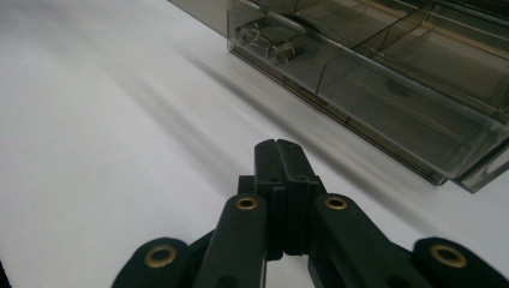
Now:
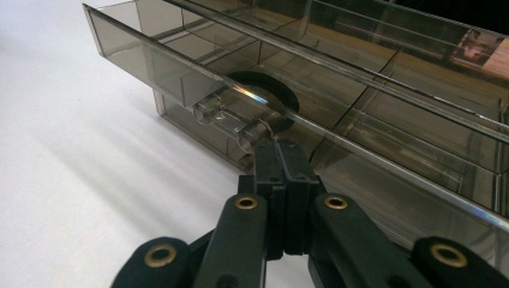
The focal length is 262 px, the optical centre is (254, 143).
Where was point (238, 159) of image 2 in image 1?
[293, 85]
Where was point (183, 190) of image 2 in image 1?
[248, 100]
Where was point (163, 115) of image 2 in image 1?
[232, 51]
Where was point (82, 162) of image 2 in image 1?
[172, 74]
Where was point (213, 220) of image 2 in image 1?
[271, 121]
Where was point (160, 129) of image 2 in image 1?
[227, 60]
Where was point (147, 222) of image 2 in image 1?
[222, 115]
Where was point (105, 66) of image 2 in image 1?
[183, 14]
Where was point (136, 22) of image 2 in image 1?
out of view
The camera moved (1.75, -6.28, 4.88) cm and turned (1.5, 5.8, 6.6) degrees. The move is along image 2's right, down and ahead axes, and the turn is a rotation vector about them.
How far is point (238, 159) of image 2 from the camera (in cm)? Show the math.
In image 1: (293, 85)
Lens distortion: small
With the camera's turn undone = (293, 85) rotated by (-1.5, -5.8, -6.6) degrees = (260, 90)
Parallax in y = 90 − 159 = -69 px
Pixels from centre = 90 − 143 = -53 px
Depth = (focal length × move down − pixels from centre × move ahead) / parallax = (262 × (-6.28) − (-53) × 4.88) / (-69) = (-1645.36 − (-258.64)) / (-69) = -1386.72 / (-69) = 20.1 cm
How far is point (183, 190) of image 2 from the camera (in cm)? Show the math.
In image 1: (248, 100)
Lens distortion: small
With the camera's turn undone = (248, 100) rotated by (-1.5, -5.8, -6.6) degrees = (217, 109)
Parallax in y = 109 − 190 = -81 px
Pixels from centre = 109 − 143 = -34 px
Depth = (focal length × move down − pixels from centre × move ahead) / parallax = (262 × (-6.28) − (-34) × 4.88) / (-81) = (-1645.36 − (-165.92)) / (-81) = -1479.44 / (-81) = 18.3 cm
